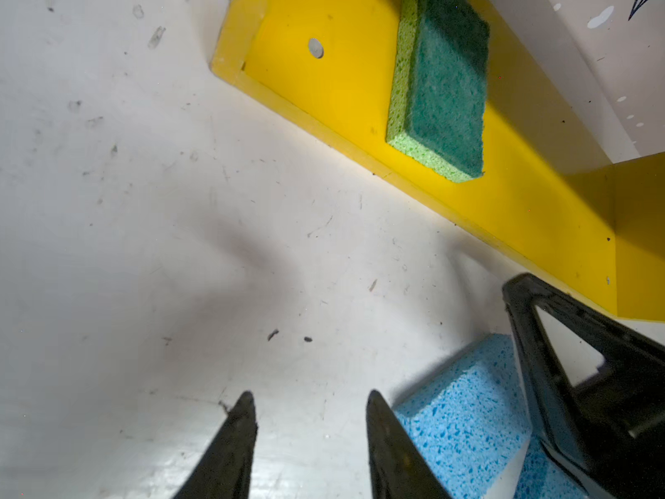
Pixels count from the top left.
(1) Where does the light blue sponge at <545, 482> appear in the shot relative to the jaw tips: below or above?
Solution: below
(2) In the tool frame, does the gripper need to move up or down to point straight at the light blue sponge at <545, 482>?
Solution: down
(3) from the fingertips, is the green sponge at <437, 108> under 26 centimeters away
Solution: yes
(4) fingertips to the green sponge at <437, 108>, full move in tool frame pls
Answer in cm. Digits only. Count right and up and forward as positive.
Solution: [7.8, 8.0, 12.0]
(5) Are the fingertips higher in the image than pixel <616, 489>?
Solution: yes
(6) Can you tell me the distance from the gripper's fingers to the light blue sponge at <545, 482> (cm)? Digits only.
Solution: 25.6
